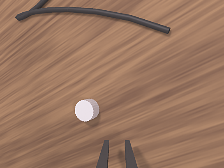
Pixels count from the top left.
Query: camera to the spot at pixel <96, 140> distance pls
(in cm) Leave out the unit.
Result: 18.9
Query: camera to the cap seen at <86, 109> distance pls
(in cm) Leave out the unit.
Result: 17.8
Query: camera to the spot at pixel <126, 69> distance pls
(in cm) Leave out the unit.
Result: 17.4
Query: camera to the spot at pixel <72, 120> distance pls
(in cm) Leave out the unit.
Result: 20.0
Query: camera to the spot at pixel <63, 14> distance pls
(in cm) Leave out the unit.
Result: 19.9
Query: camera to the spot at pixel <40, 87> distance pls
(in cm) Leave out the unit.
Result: 21.6
